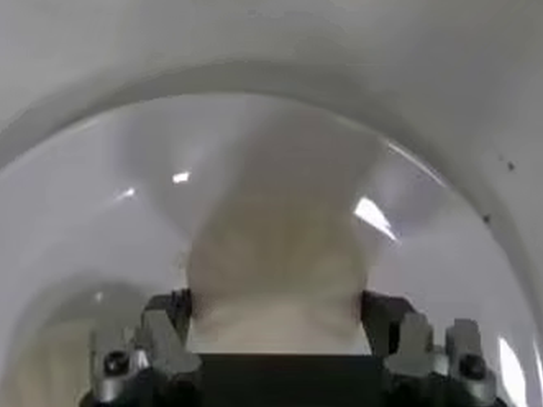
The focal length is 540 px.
Input: Estimate the distance from the camera to the spot at pixel (87, 251). In cm, please. Digits only.
Output: 25.0
Input: Estimate the distance from the camera to the spot at pixel (491, 125). In cm, please. Digits only.
Output: 28.6
Input: Estimate the distance from the camera to the spot at pixel (76, 286). In cm, please. Digits only.
Output: 25.3
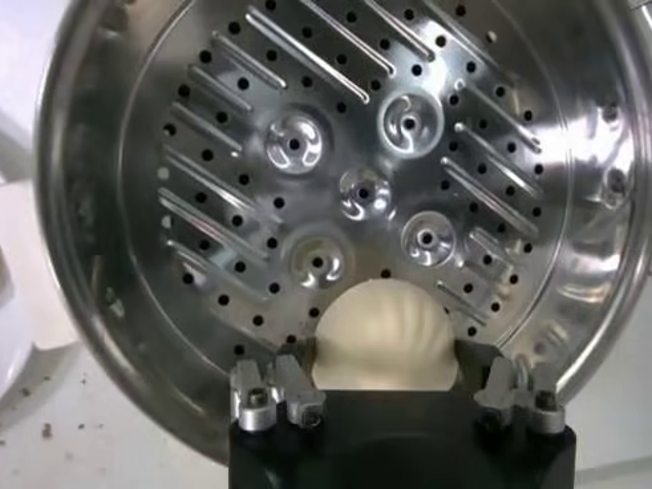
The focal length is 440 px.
Input: Estimate the distance from the camera to the bun at (379, 339). In cm, please. Digits only.
Output: 22.5
Input: Estimate the distance from the camera to the spot at pixel (372, 98). In cm, please. Digits only.
Output: 26.2
Input: Estimate the distance from the camera to the spot at pixel (1, 157). In cm, please. Digits only.
Output: 39.2
